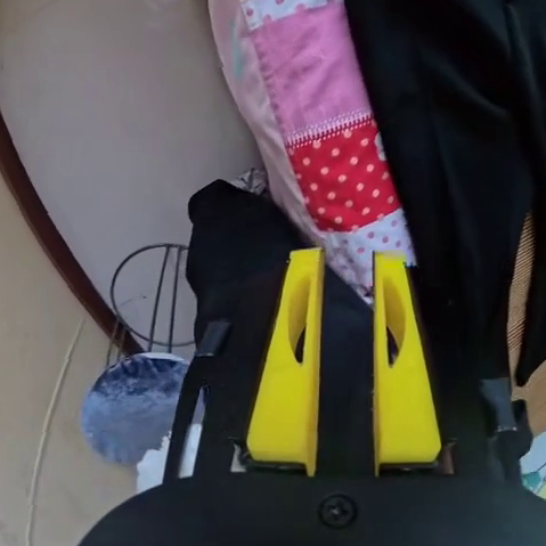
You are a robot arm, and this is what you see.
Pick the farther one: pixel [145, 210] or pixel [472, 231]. Pixel [145, 210]
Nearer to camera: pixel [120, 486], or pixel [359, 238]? Pixel [359, 238]
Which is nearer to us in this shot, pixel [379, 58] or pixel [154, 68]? Pixel [379, 58]
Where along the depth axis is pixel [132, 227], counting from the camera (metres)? 1.225 meters
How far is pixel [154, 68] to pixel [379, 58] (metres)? 0.950 meters
